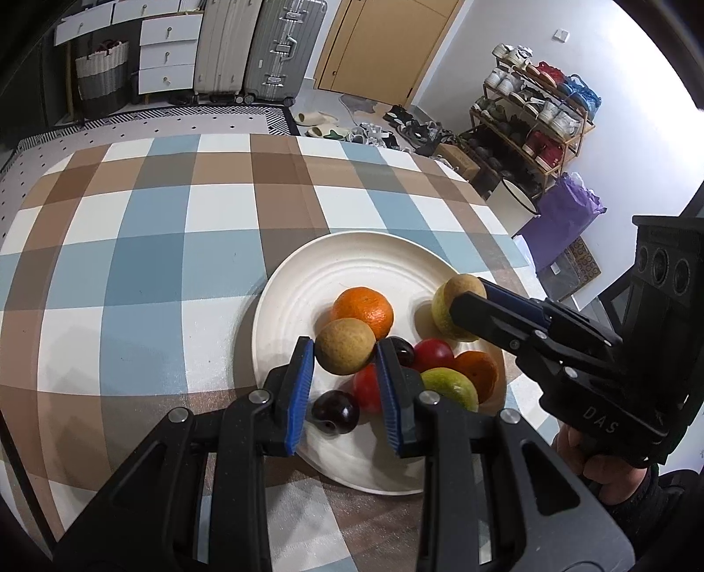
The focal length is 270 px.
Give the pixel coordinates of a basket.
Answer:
(101, 74)

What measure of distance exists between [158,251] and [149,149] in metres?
0.168

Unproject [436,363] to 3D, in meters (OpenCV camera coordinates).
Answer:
(0.062, 0.059, 0.169)

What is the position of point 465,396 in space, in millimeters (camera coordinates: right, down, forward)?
(70, 70, 134)

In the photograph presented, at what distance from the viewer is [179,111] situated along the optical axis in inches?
41.88

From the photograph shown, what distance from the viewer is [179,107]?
1088mm

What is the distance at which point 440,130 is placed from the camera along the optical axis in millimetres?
1660

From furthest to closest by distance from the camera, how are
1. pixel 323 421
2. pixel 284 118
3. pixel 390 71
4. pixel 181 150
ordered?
pixel 390 71 → pixel 284 118 → pixel 181 150 → pixel 323 421

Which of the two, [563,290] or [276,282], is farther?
[563,290]

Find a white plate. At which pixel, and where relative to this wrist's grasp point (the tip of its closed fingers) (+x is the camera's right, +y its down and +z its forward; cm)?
[307,281], offset (-2.6, -3.0, 6.1)

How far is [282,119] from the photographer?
126.3 cm

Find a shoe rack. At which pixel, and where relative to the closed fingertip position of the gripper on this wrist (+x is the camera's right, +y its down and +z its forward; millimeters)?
[533, 118], offset (978, -852, 842)

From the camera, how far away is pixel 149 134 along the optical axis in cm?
89.0

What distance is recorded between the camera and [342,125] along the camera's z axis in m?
1.434

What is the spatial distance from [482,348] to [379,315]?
0.116 metres

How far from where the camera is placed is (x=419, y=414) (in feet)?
0.246

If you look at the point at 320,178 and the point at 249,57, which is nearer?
the point at 320,178

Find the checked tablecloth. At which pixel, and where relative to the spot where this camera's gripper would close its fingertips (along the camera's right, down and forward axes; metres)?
(154,263), offset (-0.144, -0.044, 0.038)

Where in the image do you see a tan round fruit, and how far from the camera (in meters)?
[346, 349], 0.115 meters

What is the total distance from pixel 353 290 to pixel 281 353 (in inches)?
2.38

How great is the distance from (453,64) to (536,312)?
2451 millimetres

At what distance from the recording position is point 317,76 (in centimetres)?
168.0
